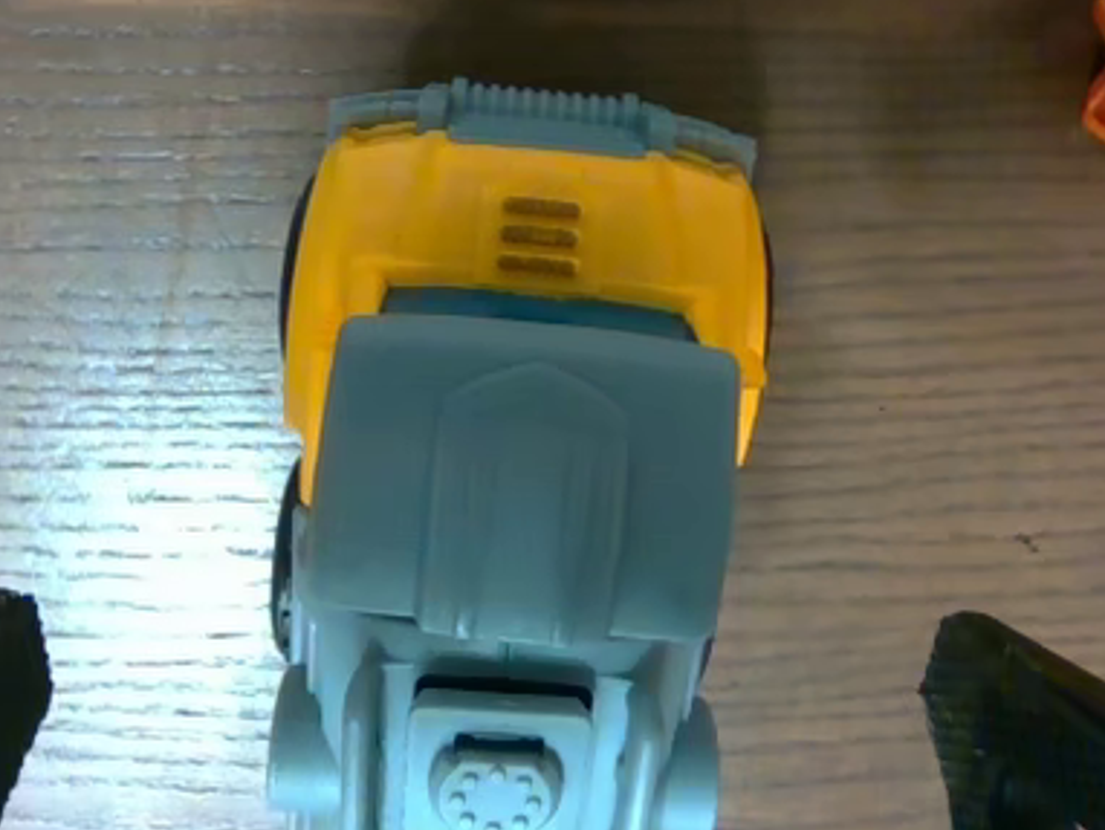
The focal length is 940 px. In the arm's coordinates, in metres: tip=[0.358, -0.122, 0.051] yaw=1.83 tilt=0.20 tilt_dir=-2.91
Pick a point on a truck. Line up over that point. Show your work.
Truck: at (516, 365)
Where the gripper would land: (475, 676)
Gap right in the image ≈ 0.004 m
Gap up in the image ≈ 0.033 m
Image right, in the arm's axes = (cos(yaw), sin(yaw)) = (cos(1.83), sin(1.83)) = (-0.256, 0.967)
Image up, in the arm's axes = (-sin(yaw), cos(yaw)) = (-0.967, -0.256)
Move = gap right * image right + gap up * image up = 0.004 * (-0.256, 0.967) + 0.033 * (-0.967, -0.256) = (-0.033, -0.005) m
New position = tip + move = (0.358, -0.122) + (-0.033, -0.005) = (0.325, -0.127) m
Length of the move = sqrt((-0.033)^2 + (-0.005)^2) = 0.033 m
Lined up to begin with (within 0.02 m)? 0.033 >= 0.02, so no
